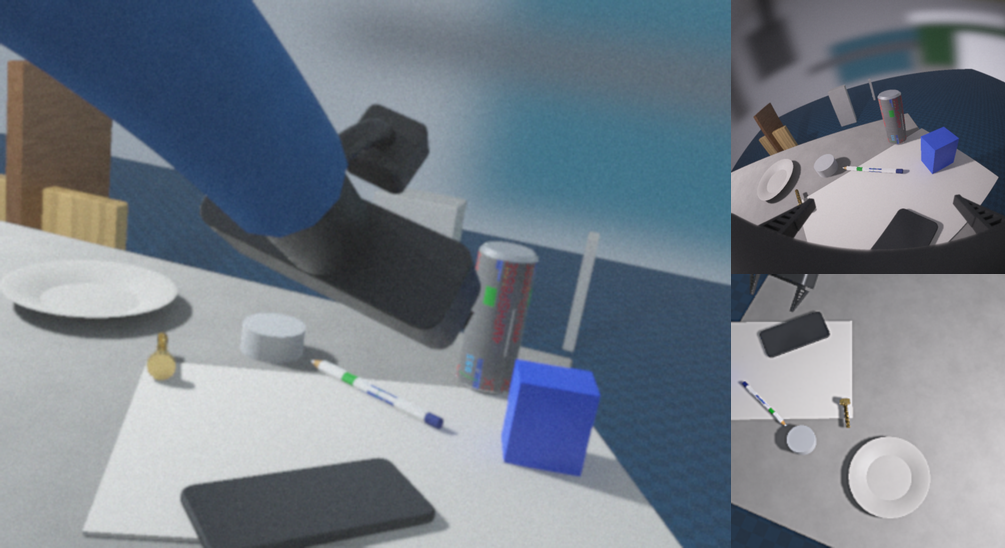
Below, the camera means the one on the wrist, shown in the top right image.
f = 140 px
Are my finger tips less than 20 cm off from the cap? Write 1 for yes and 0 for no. 0
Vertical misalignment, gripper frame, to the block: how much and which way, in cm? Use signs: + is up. +1
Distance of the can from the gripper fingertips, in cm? 24
